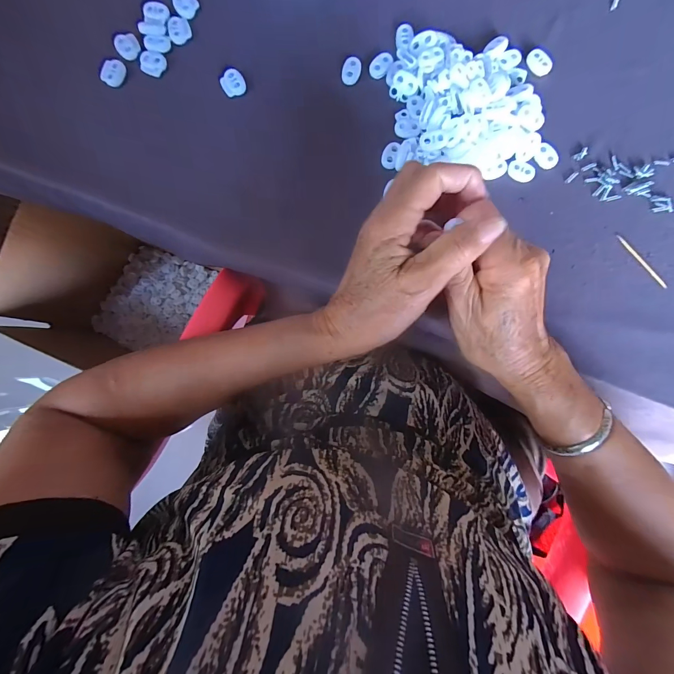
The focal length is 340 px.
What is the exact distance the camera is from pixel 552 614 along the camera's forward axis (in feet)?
0.597

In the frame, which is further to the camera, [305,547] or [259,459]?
[259,459]

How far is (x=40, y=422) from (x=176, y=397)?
92mm

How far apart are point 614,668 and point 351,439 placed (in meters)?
0.233

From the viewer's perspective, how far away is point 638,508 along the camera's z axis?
23.7 centimetres

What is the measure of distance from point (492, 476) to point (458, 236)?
205 mm

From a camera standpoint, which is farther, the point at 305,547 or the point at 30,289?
the point at 30,289

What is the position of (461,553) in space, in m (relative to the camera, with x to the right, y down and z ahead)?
(0.071, 0.124, 0.192)

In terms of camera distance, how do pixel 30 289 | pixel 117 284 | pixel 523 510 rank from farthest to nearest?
pixel 117 284, pixel 30 289, pixel 523 510

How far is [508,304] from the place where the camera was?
0.203 m

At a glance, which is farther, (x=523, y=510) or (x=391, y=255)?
(x=523, y=510)

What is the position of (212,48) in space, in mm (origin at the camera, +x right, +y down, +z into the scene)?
(-113, -262, 305)

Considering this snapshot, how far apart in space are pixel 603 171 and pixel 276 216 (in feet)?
1.026

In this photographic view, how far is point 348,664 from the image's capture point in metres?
0.132

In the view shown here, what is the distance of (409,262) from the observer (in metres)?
0.198

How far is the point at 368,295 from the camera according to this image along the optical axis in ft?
0.660

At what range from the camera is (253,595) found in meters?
0.142

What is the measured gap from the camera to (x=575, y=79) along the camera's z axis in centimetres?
29.2

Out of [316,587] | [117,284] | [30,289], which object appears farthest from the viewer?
[117,284]

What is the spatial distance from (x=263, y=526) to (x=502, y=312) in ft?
0.591

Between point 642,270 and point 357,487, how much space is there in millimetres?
299

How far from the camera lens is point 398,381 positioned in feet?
0.948

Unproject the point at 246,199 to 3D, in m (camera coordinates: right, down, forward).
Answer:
(-0.097, -0.146, 0.357)
